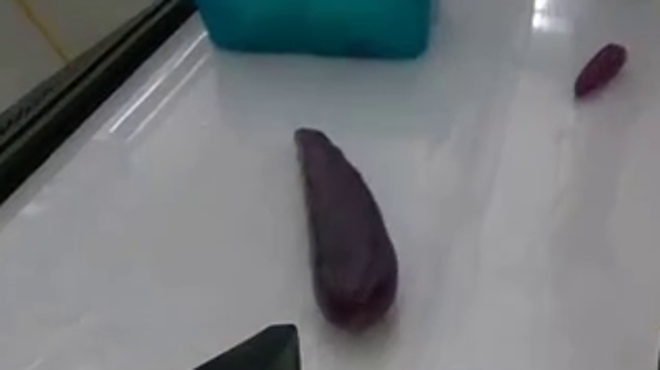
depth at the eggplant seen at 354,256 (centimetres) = 31.2
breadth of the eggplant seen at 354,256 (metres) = 0.037
